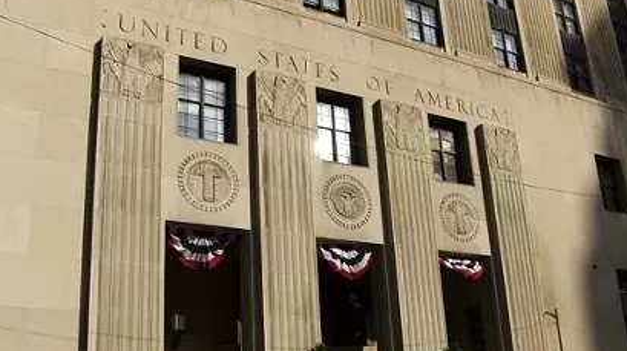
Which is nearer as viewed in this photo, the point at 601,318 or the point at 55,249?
the point at 55,249

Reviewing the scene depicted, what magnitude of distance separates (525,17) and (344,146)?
513 inches

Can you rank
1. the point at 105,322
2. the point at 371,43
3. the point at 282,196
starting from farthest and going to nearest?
the point at 371,43
the point at 282,196
the point at 105,322

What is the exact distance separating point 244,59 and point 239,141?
2832 millimetres

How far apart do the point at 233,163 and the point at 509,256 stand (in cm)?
1083

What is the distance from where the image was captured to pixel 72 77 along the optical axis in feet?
64.3

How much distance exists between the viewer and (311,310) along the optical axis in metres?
20.9

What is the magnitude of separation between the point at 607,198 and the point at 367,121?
1344cm

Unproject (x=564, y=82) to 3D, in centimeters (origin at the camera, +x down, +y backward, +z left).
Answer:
(-412, -3248, -1107)

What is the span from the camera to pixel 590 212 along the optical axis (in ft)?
98.3

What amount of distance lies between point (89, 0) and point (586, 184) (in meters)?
20.7

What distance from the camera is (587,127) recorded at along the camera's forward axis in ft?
105

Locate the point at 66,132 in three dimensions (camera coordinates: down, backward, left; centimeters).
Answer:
(-112, -1902, 640)

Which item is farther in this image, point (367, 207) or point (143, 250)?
point (367, 207)

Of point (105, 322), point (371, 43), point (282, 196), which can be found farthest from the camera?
point (371, 43)

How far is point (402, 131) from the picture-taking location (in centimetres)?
2498

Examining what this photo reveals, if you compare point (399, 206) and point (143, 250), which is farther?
point (399, 206)

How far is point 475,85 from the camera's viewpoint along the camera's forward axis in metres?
28.4

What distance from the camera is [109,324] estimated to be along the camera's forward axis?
58.2 ft

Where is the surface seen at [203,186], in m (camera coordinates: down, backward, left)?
(0.30, -20.57, 3.09)

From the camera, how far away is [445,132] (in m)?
27.3

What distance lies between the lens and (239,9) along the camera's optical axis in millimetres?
23227

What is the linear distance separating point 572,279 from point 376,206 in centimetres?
934
